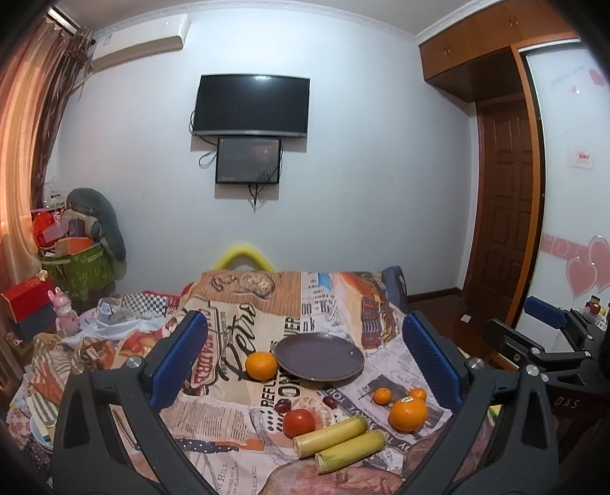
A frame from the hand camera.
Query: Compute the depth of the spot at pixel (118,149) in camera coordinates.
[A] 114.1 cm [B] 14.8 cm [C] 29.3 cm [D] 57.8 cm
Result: [A]
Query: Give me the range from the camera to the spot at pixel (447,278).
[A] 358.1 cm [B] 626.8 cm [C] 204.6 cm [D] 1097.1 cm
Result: [C]
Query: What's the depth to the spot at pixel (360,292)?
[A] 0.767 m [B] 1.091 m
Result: [A]
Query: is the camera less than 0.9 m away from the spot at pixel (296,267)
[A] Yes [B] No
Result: [B]
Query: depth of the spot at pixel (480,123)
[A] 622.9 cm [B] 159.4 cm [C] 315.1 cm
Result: [B]
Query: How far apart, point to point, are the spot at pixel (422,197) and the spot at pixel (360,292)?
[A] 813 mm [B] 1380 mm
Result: [B]
